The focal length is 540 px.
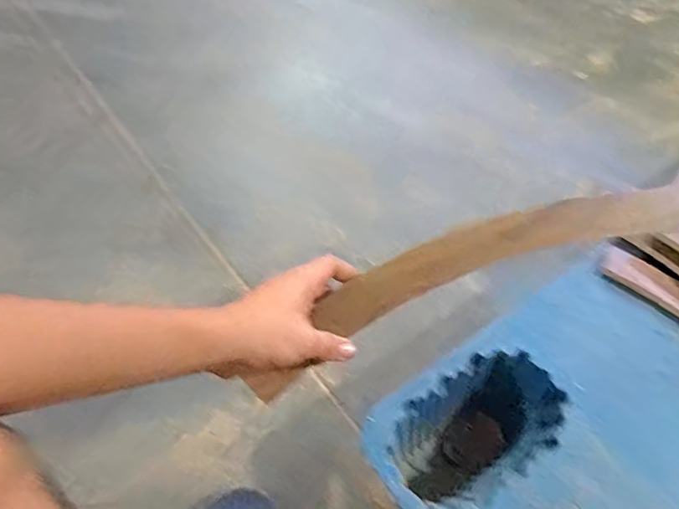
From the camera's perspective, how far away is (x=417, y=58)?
4.050 ft

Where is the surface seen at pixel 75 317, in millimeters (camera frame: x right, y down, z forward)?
(-175, 42, 352)

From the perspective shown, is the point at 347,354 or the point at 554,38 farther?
the point at 554,38

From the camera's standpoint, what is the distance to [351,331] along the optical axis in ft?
1.634

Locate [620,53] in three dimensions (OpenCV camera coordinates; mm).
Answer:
(656, -468, 1271)

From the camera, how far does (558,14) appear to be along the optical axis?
4.382 ft

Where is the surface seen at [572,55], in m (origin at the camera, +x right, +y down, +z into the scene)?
(0.538, -0.461, 1.259)

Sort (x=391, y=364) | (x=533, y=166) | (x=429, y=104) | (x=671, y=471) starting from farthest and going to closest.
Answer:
(x=429, y=104), (x=533, y=166), (x=391, y=364), (x=671, y=471)

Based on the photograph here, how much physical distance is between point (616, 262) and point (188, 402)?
0.630m

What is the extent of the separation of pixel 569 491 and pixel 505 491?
68mm

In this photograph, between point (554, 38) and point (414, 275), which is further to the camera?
point (554, 38)

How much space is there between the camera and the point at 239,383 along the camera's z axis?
0.770m

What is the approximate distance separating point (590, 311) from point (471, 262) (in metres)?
0.319

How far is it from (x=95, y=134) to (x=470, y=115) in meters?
0.830

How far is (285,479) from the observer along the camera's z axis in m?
0.704

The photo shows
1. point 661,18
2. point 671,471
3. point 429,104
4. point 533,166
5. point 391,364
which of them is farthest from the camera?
point 661,18

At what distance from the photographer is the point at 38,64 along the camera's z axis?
125.7 cm

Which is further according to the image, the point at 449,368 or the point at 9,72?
the point at 9,72

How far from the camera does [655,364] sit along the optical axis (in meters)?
0.703

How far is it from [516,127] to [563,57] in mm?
286

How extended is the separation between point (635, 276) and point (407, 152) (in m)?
0.511

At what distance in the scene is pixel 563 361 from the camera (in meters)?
0.687

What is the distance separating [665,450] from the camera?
2.117 ft
